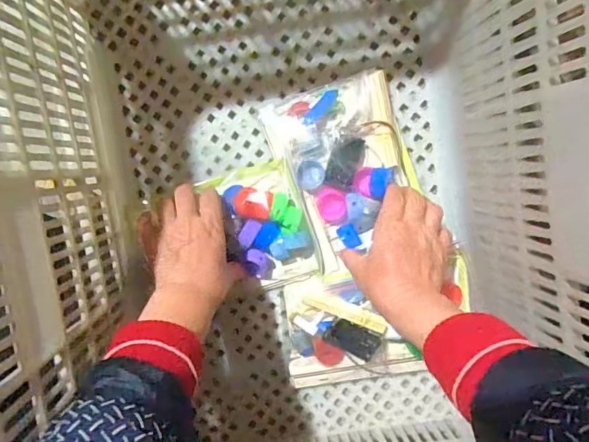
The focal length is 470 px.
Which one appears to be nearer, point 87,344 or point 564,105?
point 564,105

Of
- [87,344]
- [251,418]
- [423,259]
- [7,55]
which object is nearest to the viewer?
[7,55]

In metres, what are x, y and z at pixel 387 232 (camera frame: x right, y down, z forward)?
(0.088, 0.011, 0.460)

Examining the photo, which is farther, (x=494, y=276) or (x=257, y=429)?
(x=257, y=429)

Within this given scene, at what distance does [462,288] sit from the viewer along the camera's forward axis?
21.50 inches

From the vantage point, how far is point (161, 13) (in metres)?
0.507

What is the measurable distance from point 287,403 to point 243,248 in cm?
20.1

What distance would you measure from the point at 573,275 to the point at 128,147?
44.1 cm

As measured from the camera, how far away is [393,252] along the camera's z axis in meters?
0.448

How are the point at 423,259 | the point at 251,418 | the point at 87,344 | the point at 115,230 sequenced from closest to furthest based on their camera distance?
the point at 87,344 < the point at 423,259 < the point at 115,230 < the point at 251,418

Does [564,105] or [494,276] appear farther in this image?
[494,276]

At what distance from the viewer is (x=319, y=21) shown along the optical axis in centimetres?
51.8

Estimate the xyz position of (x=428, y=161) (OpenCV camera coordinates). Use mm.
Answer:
(149, -67, 543)

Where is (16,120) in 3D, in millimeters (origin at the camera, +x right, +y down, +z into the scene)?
(-207, -74, 336)

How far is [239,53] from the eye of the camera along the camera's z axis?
51.4cm

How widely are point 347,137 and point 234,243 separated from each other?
0.547 ft

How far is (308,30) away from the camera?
20.38 inches

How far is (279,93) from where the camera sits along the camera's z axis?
521 millimetres

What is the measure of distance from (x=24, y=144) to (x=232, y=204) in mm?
217

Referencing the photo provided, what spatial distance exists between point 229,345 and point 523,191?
0.346 metres

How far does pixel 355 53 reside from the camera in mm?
522

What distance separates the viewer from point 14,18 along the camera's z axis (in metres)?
0.352

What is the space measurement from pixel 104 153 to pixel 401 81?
334 millimetres
